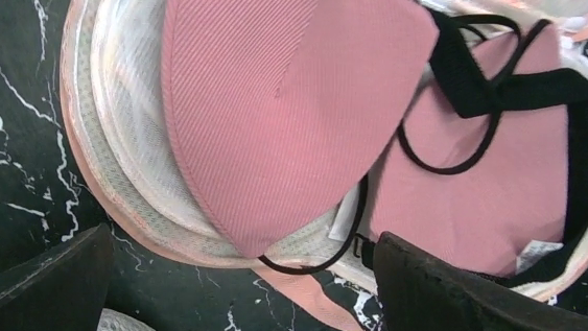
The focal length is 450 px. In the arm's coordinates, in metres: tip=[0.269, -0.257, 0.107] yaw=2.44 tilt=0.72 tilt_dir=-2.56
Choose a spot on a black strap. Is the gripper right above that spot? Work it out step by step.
Black strap: pixel (308, 269)
Spot straight below the gripper: (211, 198)
Offset right in the image ~ 0.047 m
Offset up in the image ~ -0.039 m
Image right, in the arm's axes = (cos(yaw), sin(yaw)) = (cos(2.44), sin(2.44)) = (-0.764, 0.645)
Image up, in the arm's axes = (-sin(yaw), cos(yaw)) = (-0.645, -0.764)
Move = offset right * image right + offset up * image up = 0.047 * (-0.764, 0.645) + (-0.039) * (-0.645, -0.764) = (-0.011, 0.060) m
Target = tip + move = (0.269, -0.257) + (-0.011, 0.060) = (0.258, -0.197) m
Distance to move = sqrt((-0.011)**2 + 0.060**2) = 0.061 m
Lined up (within 0.02 m)? 0.061 >= 0.02, so no
